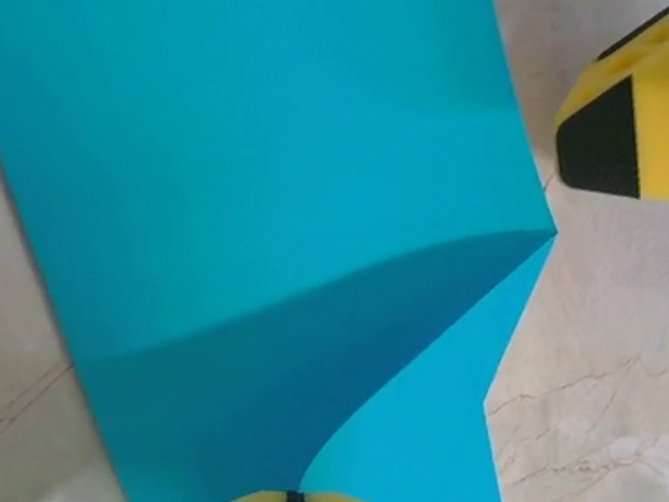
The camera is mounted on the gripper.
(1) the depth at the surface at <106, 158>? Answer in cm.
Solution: about 10.2 centimeters
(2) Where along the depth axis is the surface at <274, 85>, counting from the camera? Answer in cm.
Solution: about 12.6 centimeters
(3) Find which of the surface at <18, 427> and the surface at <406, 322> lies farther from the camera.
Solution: the surface at <406, 322>
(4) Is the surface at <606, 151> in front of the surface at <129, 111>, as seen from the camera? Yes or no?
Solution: no
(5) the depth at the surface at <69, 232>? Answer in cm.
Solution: about 9.9 centimeters
